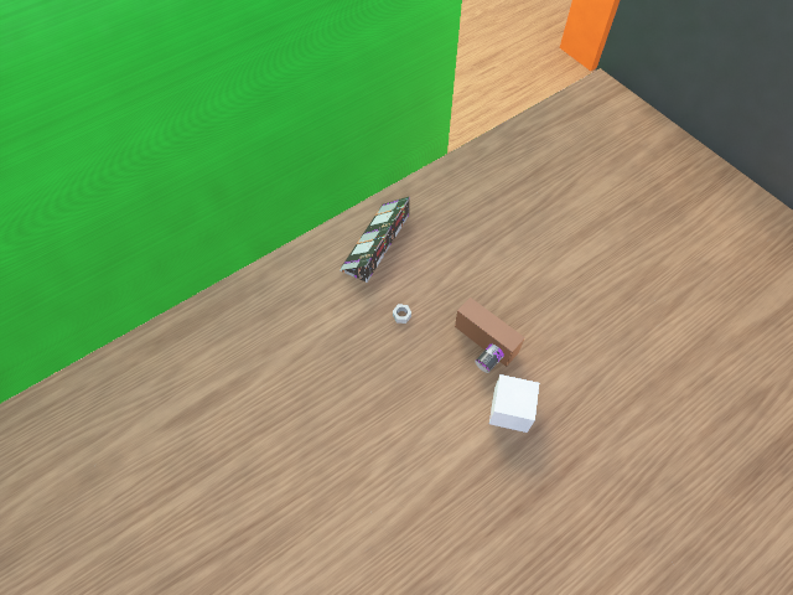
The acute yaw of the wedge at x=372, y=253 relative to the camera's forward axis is 28°.
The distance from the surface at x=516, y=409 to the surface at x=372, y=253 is 24.3 cm.
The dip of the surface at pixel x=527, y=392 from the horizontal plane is 0°.
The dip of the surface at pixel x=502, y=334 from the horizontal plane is 1°.
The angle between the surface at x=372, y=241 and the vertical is 48°.
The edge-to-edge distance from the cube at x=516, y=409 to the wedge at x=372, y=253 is 19.7 cm.
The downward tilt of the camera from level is 60°.
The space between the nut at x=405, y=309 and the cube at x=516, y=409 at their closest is 12.5 cm.
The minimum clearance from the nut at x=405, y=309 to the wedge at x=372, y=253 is 5.2 cm.
